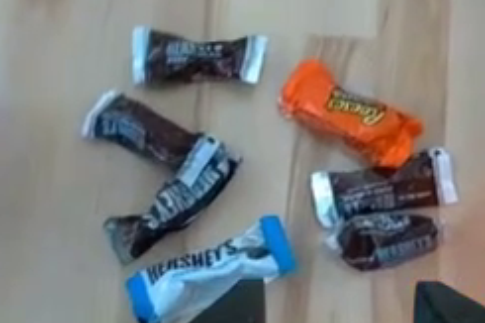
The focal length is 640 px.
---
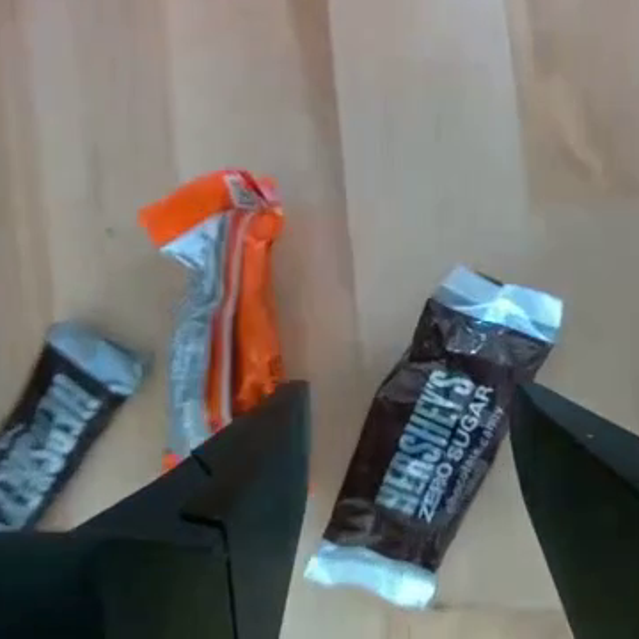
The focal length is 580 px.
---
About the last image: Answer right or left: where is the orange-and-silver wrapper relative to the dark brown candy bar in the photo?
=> left
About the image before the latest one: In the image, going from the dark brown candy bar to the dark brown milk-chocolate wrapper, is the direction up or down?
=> up
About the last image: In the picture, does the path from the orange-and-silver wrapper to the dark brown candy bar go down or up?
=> down
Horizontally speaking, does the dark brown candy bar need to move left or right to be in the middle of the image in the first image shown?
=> left
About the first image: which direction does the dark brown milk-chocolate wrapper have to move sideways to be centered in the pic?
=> left
